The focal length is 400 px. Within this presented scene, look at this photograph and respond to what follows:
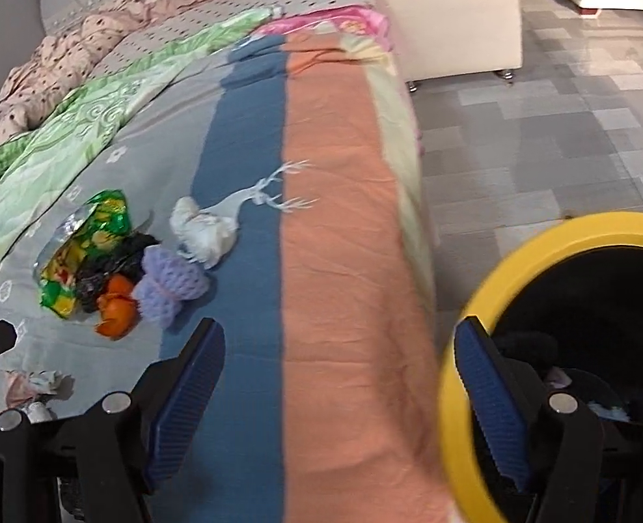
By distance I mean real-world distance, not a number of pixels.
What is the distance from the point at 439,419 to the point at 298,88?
0.46 metres

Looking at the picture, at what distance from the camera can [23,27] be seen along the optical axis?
1.60 meters

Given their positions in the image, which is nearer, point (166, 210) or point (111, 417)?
point (111, 417)

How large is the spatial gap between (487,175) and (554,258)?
798 millimetres

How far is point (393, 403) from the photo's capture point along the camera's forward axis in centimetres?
26.9

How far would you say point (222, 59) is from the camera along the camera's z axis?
689 mm

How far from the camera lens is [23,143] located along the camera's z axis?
38.67 inches

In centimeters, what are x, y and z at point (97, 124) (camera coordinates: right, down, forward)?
(-49.0, -28.2, 73.2)

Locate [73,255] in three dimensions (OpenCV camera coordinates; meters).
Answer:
(-0.304, 0.001, 0.422)

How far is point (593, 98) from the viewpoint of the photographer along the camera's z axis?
1.00 m

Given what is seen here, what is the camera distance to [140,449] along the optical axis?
0.07 metres

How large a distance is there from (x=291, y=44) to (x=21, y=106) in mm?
1123

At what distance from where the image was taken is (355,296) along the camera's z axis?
1.055ft

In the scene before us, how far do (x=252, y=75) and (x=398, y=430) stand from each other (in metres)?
0.55

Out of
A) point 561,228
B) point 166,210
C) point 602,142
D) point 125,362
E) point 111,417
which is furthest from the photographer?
point 602,142

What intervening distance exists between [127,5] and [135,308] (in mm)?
1718

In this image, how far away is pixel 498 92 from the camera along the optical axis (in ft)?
3.75

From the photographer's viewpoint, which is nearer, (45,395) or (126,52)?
(45,395)

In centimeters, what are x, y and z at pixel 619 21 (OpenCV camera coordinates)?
(135.9, -105.5, 119.3)

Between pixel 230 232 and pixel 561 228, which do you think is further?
pixel 230 232

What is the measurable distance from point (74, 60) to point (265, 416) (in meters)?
1.69

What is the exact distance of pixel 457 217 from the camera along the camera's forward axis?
3.079 ft

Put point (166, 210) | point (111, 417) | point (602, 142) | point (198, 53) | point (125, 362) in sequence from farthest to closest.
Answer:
point (602, 142) > point (198, 53) > point (166, 210) > point (125, 362) > point (111, 417)
